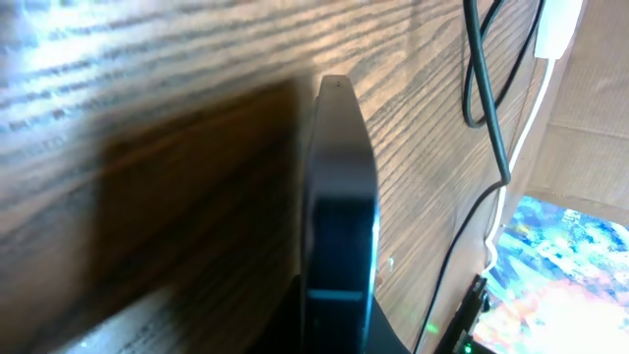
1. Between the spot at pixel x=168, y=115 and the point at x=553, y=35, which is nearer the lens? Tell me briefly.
the spot at pixel x=168, y=115
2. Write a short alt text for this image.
A dark gripper part over a wood-grain surface with cables to the right.
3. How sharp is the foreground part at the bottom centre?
Somewhat blurry, out of focus
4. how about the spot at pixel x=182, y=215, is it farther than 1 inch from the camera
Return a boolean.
true
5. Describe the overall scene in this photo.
A dark, glossy gripper part reaches up from the bottom over a brown wood-grain surface. Black and white cables run along the right side, with a white object at the top right. A brightly patterned blue and pink area shows at the lower right.
